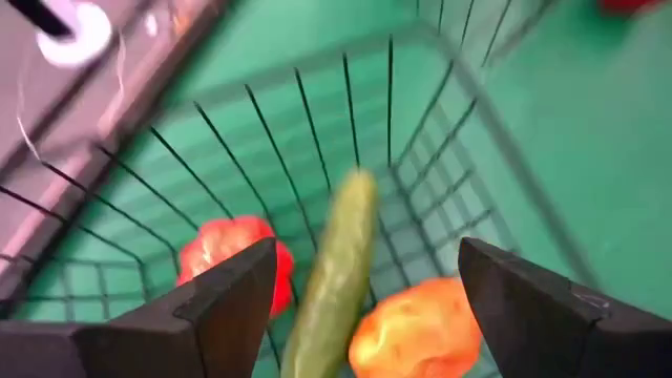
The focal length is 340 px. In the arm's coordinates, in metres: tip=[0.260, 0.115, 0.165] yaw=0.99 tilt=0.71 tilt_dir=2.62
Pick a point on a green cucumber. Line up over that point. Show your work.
Green cucumber: pixel (338, 261)
Going straight down, the gripper lands at: (364, 288)
Error right in the picture ≈ -0.017 m
Error up in the picture ≈ 0.017 m
Picture right, in the arm's axes = (cos(yaw), sin(yaw)) = (cos(0.99), sin(0.99)) = (0.549, 0.836)
Picture up, in the arm's axes = (-sin(yaw), cos(yaw)) = (-0.836, 0.549)
Move = error right * picture right + error up * picture up = -0.017 * (0.549, 0.836) + 0.017 * (-0.836, 0.549) = (-0.024, -0.005) m
Target = tip + move = (0.260, 0.115) + (-0.024, -0.005) = (0.236, 0.110) m
Distance to move = sqrt((-0.024)^2 + (-0.005)^2) = 0.025 m
Lined up already (within 0.02 m)? 0.025 >= 0.02, so no
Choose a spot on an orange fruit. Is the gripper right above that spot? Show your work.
Orange fruit: pixel (414, 331)
Going straight down, the gripper lands at: (364, 288)
Error right in the picture ≈ 0.028 m
Error up in the picture ≈ -0.027 m
Picture right, in the arm's axes = (cos(yaw), sin(yaw)) = (cos(0.99), sin(0.99)) = (0.549, 0.836)
Picture up, in the arm's axes = (-sin(yaw), cos(yaw)) = (-0.836, 0.549)
Move = error right * picture right + error up * picture up = 0.028 * (0.549, 0.836) + (-0.027) * (-0.836, 0.549) = (0.038, 0.009) m
Target = tip + move = (0.260, 0.115) + (0.038, 0.009) = (0.298, 0.124) m
Distance to move = sqrt(0.038^2 + 0.009^2) = 0.039 m
Lined up (within 0.02 m)? 0.039 >= 0.02, so no
